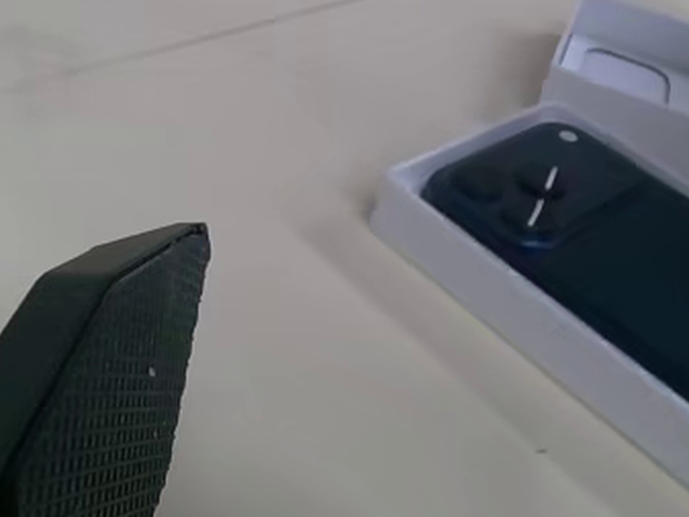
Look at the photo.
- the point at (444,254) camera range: 0.213 meters.
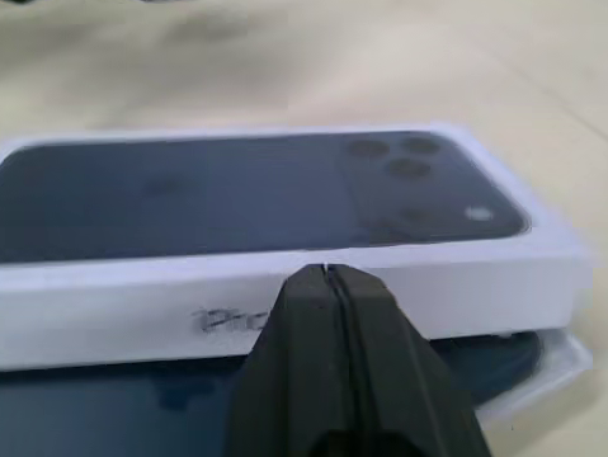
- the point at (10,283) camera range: 0.102 meters.
